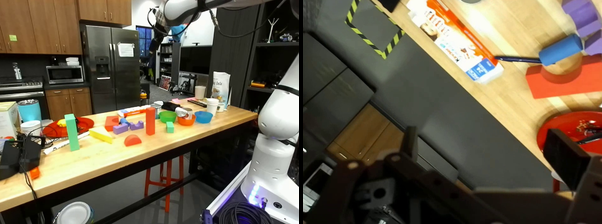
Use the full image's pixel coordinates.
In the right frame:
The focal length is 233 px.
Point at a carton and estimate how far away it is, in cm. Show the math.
Location: (455, 42)
Edge pixels: (441, 49), (466, 26)
Apparent span = sqrt((466 - 441)**2 + (49 - 26)**2) = 34 px
True span ~ 8.3 cm
Distance from the camera = focal length * true span / apparent span = 233 * 8.3 / 34 = 56.9 cm
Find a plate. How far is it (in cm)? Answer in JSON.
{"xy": [559, 122], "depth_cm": 62.6}
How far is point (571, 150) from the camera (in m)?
0.129
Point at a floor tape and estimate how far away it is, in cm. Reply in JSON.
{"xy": [393, 43], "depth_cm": 193.1}
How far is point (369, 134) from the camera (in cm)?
245.3
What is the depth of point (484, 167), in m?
2.659
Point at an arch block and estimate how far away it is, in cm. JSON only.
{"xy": [590, 78], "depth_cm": 48.9}
